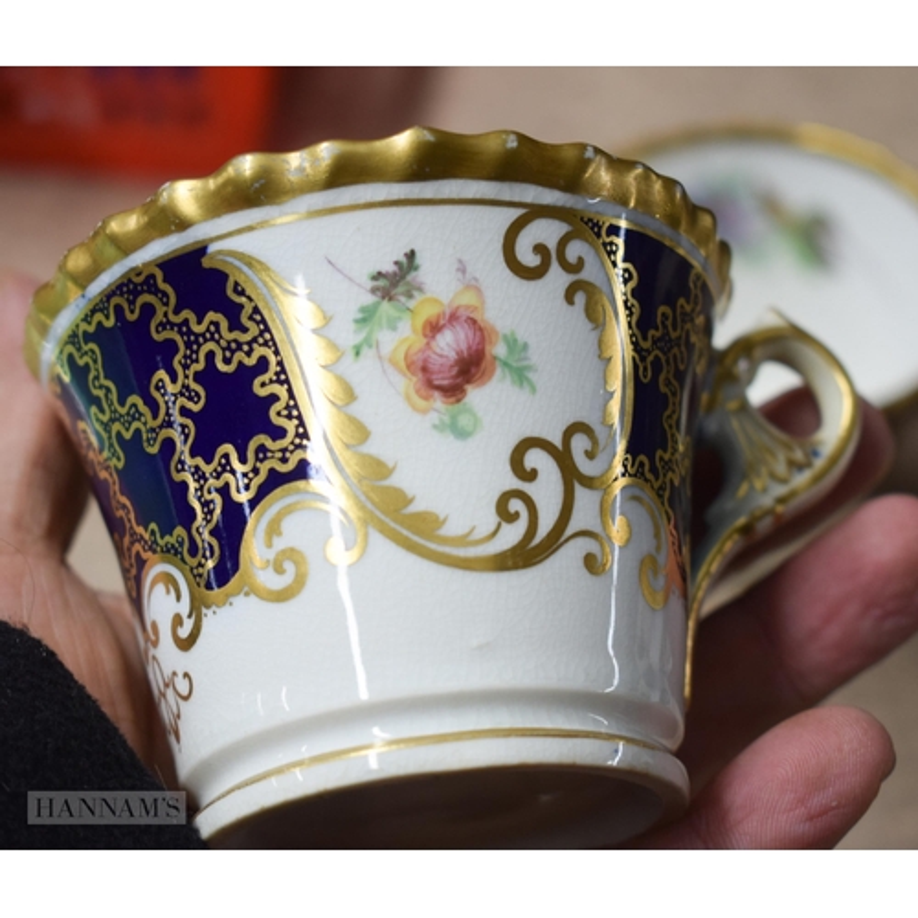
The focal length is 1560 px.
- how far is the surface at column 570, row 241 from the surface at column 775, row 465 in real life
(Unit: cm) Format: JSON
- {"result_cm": 4.6}
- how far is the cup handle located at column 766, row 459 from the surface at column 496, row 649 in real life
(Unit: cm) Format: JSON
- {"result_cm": 5.4}
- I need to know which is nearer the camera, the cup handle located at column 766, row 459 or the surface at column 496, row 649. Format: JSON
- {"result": "surface at column 496, row 649"}
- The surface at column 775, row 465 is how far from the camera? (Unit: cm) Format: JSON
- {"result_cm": 18.8}
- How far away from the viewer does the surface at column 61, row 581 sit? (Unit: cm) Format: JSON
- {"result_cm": 19.9}
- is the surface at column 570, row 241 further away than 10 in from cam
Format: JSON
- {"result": false}
